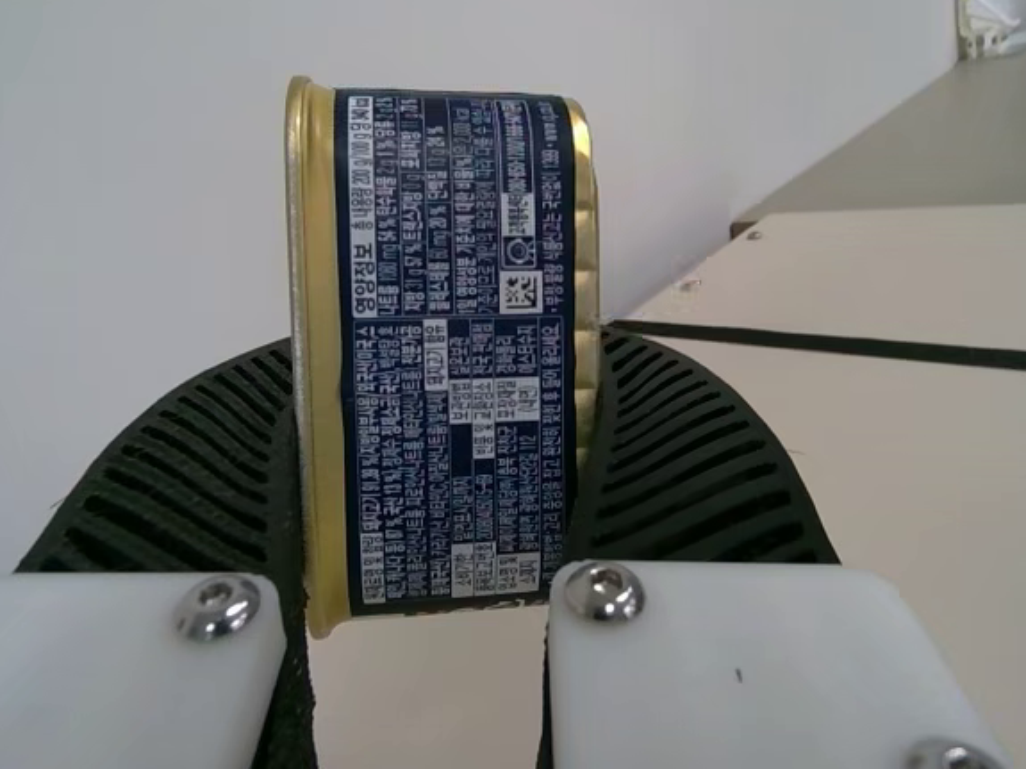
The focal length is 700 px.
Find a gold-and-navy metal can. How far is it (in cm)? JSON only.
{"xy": [446, 229], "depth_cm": 10.2}
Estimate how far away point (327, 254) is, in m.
0.099
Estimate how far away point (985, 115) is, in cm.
99.5
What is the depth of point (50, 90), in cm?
32.2
